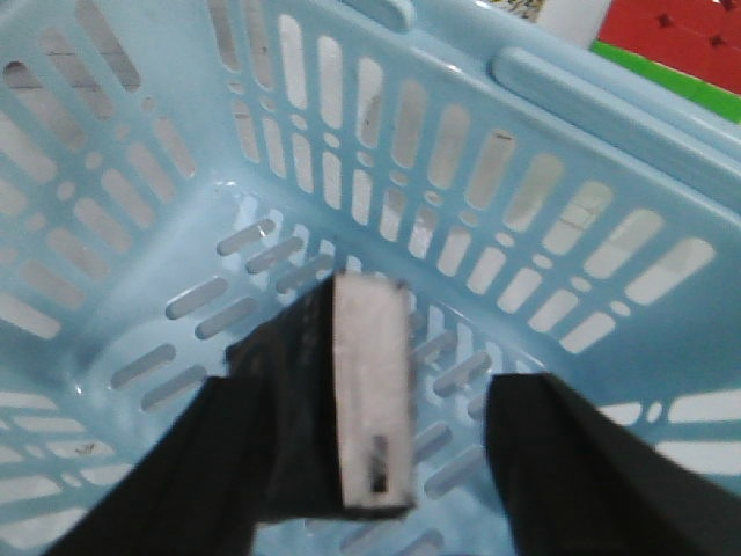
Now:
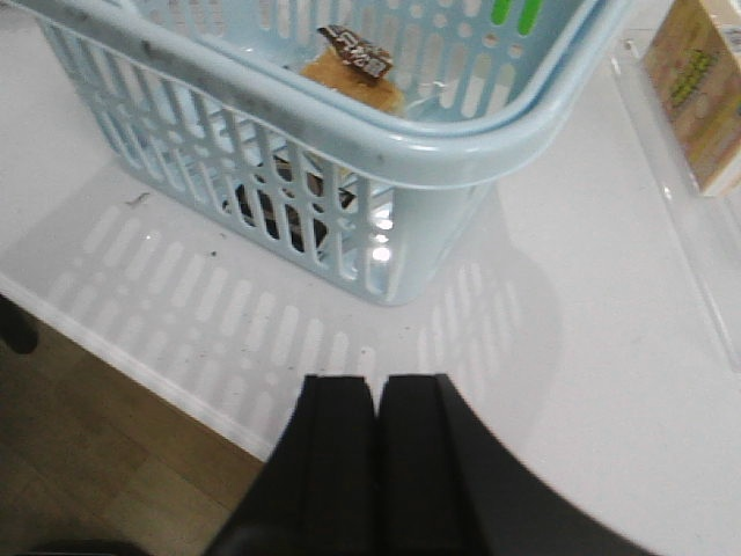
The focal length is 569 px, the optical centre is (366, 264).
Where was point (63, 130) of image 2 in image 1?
out of view
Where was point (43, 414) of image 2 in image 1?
hidden
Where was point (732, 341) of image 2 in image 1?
out of view
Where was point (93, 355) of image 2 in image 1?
out of view
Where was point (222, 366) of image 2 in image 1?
out of view
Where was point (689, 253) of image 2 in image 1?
out of view
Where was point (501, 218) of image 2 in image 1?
hidden
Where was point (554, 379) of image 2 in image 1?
out of view
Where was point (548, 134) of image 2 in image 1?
out of view
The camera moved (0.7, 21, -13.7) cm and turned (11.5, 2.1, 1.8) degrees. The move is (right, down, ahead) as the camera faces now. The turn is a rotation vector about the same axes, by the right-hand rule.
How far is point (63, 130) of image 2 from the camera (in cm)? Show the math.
In image 1: out of view, so can't triangulate
Depth ≈ 44.9 cm
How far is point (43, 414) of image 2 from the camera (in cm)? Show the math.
In image 1: hidden, so can't triangulate
Depth ≈ 114.5 cm
